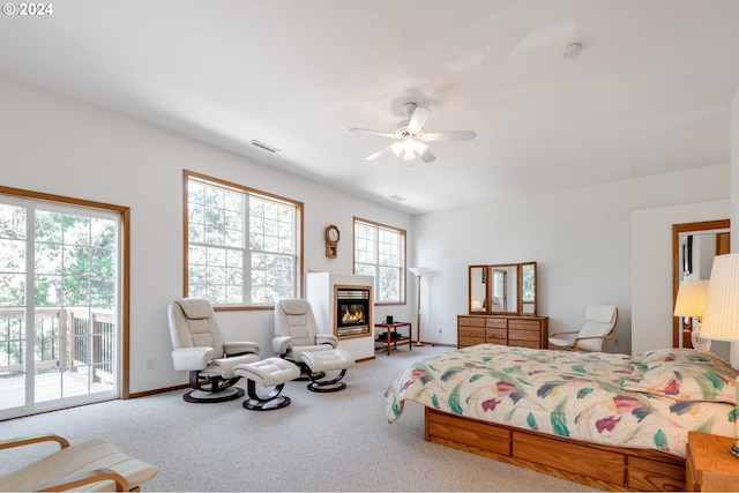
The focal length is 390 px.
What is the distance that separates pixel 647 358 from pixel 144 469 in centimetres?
348

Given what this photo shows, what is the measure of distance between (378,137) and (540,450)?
3.53 meters

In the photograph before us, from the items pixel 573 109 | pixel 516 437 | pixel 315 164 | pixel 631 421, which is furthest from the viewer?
pixel 315 164

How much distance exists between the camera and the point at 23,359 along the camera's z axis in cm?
361

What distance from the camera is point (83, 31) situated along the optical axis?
2.83 metres

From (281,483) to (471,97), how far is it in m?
3.43

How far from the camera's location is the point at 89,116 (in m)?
4.06

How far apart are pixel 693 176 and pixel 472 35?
198 inches

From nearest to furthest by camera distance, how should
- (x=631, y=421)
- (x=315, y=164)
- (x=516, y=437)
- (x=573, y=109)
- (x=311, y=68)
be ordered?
(x=631, y=421)
(x=516, y=437)
(x=311, y=68)
(x=573, y=109)
(x=315, y=164)

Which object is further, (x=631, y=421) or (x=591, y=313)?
(x=591, y=313)

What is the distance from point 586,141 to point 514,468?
3824mm

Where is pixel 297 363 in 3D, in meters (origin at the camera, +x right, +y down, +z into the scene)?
(-0.88, 1.42, 4.77)

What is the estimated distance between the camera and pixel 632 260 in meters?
5.56

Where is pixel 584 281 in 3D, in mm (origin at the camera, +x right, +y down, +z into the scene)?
(3691, 594, 6711)

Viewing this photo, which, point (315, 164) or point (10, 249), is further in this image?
point (315, 164)

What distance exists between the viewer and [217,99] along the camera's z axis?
383 cm

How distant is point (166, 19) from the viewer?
2.67 meters

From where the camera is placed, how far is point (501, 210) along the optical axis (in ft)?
25.7

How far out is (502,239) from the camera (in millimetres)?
7773

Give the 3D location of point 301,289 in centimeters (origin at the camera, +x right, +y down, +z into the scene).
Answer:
(-109, 69, 633)

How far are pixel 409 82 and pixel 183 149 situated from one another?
3.04 meters

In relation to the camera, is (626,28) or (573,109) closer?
(626,28)

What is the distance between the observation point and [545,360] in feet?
11.3
